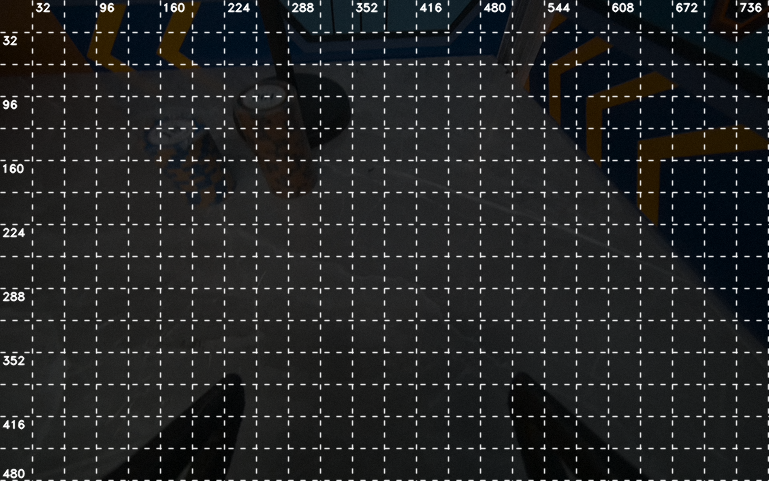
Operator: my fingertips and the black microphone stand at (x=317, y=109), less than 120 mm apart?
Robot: no
